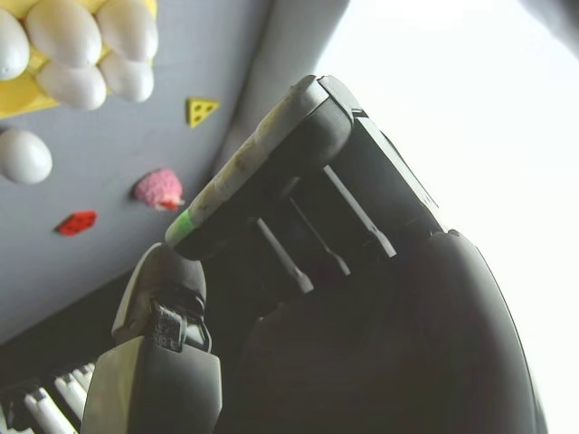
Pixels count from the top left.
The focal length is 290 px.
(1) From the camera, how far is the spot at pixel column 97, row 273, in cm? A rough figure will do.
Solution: 56 centimeters
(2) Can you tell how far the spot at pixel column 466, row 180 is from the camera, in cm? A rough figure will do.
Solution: 33 centimeters
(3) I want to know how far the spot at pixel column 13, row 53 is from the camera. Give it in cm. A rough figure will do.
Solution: 15 centimeters
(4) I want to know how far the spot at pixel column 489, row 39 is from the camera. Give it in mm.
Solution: 241 millimeters
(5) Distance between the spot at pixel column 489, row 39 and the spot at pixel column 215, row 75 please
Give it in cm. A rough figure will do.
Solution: 29 centimeters
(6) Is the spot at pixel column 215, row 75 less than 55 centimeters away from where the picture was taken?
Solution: yes
